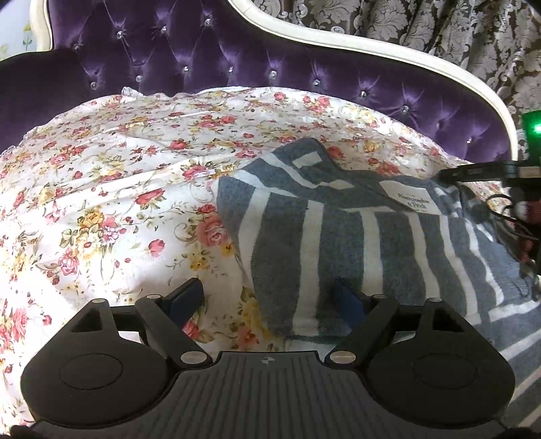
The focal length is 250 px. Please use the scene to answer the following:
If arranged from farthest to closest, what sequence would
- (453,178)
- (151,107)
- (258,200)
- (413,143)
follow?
(413,143) > (151,107) > (453,178) > (258,200)

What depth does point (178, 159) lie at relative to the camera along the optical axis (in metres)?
0.238

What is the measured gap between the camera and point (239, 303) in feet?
0.467

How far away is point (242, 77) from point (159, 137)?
0.283 meters

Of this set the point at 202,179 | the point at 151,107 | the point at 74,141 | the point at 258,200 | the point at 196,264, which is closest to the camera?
the point at 196,264

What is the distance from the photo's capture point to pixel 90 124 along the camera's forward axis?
304 millimetres

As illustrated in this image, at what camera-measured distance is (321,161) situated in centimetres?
25.8

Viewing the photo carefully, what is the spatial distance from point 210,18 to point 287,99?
0.257 metres

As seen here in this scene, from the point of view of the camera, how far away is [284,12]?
16.19 inches

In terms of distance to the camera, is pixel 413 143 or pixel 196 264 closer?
pixel 196 264

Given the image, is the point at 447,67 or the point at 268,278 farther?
the point at 447,67

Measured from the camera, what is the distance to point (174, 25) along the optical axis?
1.263ft

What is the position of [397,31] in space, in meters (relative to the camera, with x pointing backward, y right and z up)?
(-0.377, 0.275, 0.408)

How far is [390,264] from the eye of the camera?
0.486ft

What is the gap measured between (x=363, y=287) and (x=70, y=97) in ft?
1.910

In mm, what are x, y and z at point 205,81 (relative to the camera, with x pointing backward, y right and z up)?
(-468, -138, 297)

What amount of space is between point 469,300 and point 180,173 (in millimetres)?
269

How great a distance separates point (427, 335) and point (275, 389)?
50mm

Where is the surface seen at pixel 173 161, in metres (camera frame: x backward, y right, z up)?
(-0.237, -0.097, 0.059)

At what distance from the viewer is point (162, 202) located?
0.192 m

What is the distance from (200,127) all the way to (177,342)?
305 millimetres

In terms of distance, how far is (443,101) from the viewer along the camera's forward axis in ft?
1.306

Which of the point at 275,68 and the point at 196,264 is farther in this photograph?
the point at 275,68
